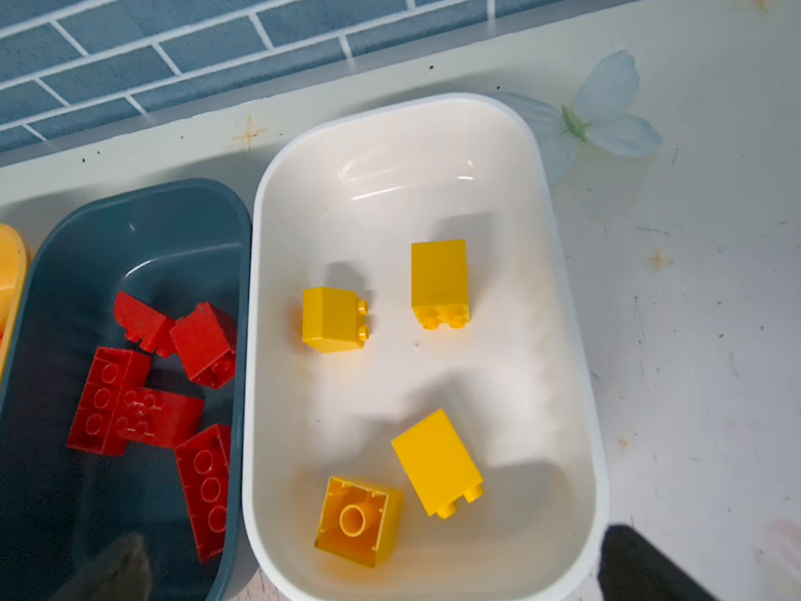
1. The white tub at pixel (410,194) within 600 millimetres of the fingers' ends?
yep
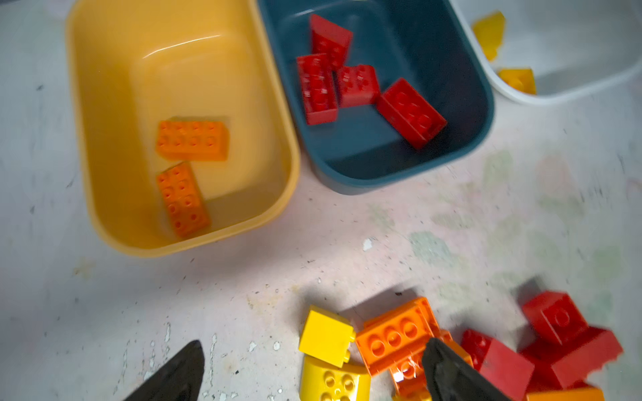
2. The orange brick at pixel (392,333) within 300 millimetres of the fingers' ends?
yep
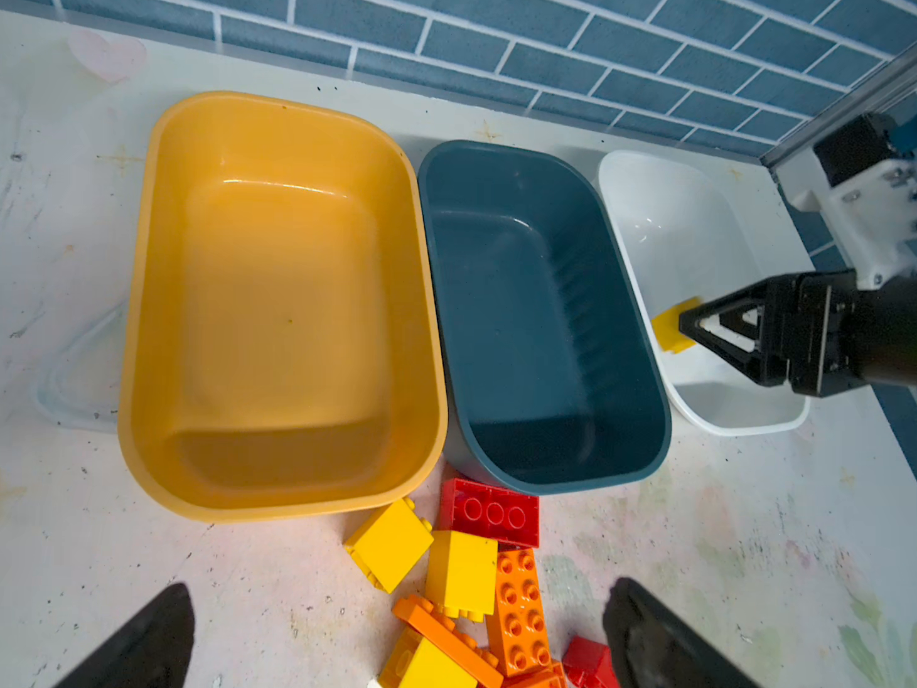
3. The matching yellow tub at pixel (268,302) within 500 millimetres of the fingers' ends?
yep
